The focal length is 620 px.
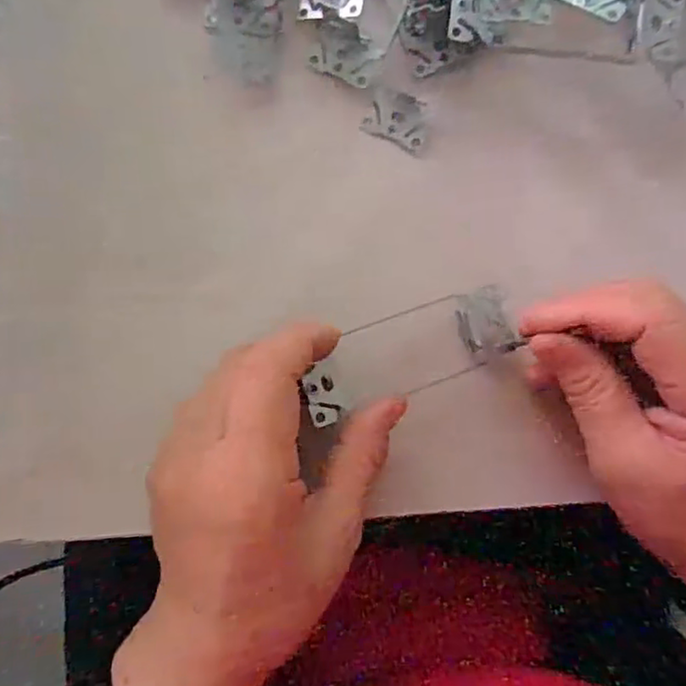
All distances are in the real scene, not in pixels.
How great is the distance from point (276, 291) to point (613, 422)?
15.7cm

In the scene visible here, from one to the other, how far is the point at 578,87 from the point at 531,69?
28 millimetres

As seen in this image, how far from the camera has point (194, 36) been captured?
287 millimetres

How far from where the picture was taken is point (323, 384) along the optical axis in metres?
0.266

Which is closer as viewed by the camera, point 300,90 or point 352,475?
point 352,475

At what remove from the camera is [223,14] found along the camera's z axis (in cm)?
29.1

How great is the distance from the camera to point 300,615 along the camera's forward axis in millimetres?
236

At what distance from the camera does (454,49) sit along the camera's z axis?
0.996 feet

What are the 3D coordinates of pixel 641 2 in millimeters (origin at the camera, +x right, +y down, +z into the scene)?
(139, -158, 291)

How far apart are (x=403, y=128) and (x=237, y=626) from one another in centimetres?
23.1

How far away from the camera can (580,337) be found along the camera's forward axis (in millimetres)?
258

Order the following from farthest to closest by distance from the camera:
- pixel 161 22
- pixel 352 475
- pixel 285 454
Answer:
pixel 161 22, pixel 352 475, pixel 285 454

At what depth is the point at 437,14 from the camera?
0.296 metres

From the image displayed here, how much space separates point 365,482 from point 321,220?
0.407 ft

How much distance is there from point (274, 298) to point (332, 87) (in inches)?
4.19

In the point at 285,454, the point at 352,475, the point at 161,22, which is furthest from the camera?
the point at 161,22

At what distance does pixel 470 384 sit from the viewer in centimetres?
30.5

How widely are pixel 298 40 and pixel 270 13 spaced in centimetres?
1.8

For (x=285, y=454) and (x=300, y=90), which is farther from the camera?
(x=300, y=90)

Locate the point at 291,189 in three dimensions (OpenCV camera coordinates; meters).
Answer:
(-0.025, -0.073, 0.295)

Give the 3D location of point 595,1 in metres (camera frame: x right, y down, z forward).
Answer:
(0.113, -0.152, 0.279)

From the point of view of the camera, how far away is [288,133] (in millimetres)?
297

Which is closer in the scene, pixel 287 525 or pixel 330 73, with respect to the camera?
pixel 287 525
